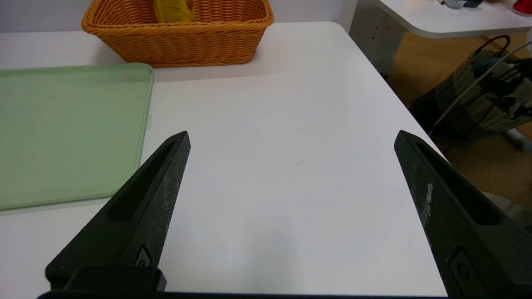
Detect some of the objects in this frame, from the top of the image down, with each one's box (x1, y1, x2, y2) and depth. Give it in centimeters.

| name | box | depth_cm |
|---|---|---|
| woven storage basket | [81, 0, 274, 67] | 41.8 |
| white table | [350, 0, 532, 73] | 90.7 |
| white table | [0, 22, 446, 299] | 33.0 |
| green cutting board | [0, 63, 153, 209] | 36.2 |

